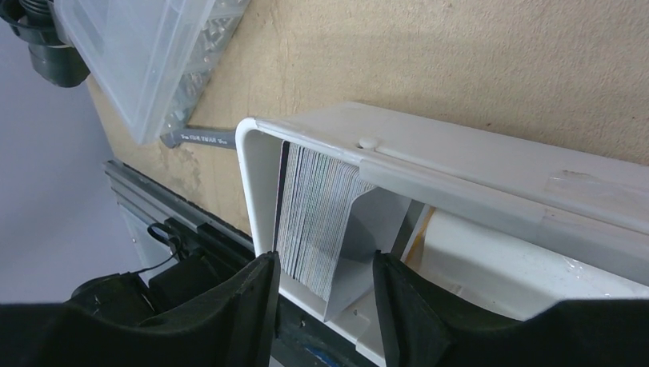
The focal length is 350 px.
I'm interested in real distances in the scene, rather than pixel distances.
(1) How much is the distance from the spot at (435,271) to the spot at (204,61)? Tell me briefly.
Solution: My estimate is 19.7 centimetres.
(2) What's the distance to the spot at (362,99) from the camera position? Tell me briefly.
Solution: 17.9 centimetres or so.
(3) What's the depth of the spot at (410,147) in this frame? Tell me briefly.
Solution: 11.8 centimetres from the camera.
(4) whether the spot at (389,40) is farther from the viewer than the spot at (350,356)
Solution: nope
(5) What is the distance between the camera and the spot at (204,61)? Tell me briefly.
Solution: That's 23.5 centimetres.
